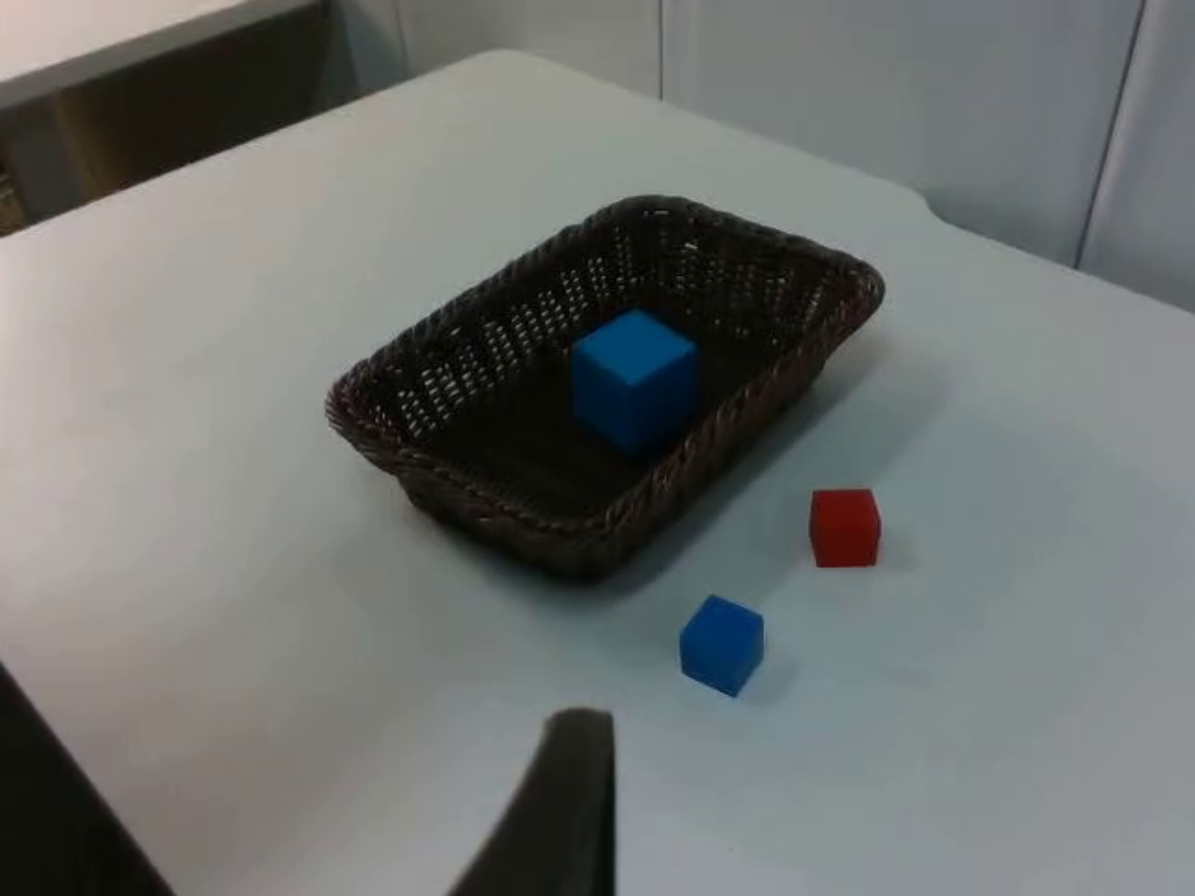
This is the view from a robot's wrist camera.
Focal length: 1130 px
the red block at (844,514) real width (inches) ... 1.3
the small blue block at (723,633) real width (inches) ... 1.5
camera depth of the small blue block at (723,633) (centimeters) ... 50.8
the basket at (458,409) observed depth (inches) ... 25.6
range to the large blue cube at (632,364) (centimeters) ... 60.3
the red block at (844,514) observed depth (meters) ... 0.564
